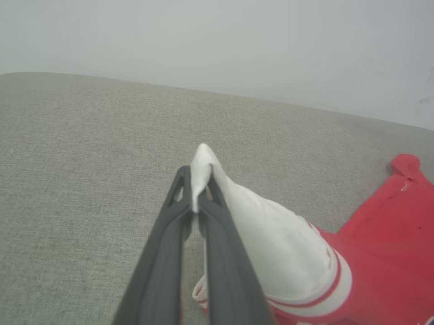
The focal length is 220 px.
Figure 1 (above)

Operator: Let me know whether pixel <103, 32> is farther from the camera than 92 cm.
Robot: no
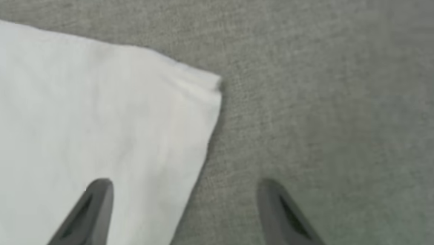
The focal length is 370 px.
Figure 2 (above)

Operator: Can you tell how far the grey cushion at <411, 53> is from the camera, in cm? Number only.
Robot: 14
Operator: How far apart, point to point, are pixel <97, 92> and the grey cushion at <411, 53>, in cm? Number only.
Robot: 12
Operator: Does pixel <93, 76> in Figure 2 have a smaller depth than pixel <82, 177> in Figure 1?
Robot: yes
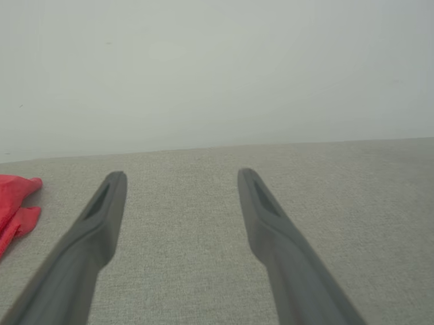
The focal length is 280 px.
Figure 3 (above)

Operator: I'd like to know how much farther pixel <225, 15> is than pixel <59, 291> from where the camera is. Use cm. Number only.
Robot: 50
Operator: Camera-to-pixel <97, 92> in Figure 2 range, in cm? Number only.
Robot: 13
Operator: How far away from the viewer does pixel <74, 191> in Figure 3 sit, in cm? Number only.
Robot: 35
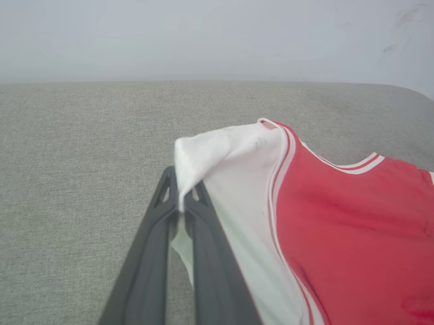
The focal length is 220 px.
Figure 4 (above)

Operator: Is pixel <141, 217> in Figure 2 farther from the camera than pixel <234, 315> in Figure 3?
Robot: no
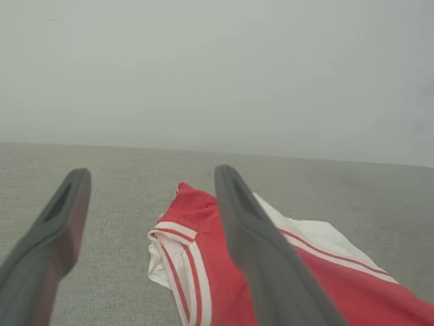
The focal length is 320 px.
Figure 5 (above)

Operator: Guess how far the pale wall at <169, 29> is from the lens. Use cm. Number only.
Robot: 57
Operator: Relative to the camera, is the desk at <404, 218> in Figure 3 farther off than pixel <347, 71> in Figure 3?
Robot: no
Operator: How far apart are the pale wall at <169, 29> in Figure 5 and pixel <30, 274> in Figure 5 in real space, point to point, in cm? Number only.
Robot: 58
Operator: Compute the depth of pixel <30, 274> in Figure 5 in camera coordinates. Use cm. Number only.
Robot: 6
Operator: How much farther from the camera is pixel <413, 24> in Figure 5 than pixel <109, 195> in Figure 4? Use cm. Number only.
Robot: 49
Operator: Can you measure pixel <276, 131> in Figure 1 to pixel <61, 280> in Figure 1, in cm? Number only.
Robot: 32
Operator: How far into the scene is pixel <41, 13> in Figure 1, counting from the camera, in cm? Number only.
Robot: 48
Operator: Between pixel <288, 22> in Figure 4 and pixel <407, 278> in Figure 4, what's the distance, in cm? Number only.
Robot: 54
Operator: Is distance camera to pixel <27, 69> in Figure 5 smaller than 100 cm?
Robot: yes
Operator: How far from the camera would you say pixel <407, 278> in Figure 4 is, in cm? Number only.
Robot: 22
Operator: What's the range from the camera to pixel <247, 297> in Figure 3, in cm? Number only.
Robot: 23
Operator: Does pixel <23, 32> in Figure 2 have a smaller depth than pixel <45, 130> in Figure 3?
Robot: yes
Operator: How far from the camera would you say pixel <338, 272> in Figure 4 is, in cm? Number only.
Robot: 21
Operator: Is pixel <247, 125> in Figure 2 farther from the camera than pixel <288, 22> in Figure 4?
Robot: no
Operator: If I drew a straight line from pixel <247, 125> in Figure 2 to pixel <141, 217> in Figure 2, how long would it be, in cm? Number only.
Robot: 5
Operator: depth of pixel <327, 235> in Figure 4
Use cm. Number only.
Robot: 23
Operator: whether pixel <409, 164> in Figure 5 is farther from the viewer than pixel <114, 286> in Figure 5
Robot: yes
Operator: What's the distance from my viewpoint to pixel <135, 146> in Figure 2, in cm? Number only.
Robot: 13
